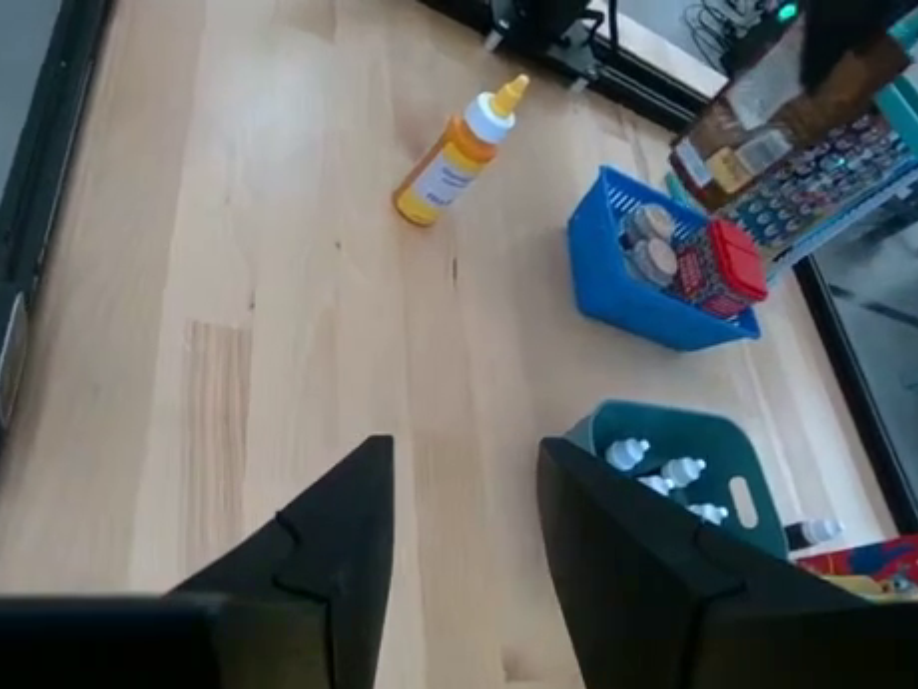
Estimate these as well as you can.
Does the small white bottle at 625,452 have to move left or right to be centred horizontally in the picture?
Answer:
Left
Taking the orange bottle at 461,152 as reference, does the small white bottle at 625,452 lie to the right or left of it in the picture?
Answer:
Right
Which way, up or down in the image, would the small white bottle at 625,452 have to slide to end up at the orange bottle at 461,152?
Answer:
Up
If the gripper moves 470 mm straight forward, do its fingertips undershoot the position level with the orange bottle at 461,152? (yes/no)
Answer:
No
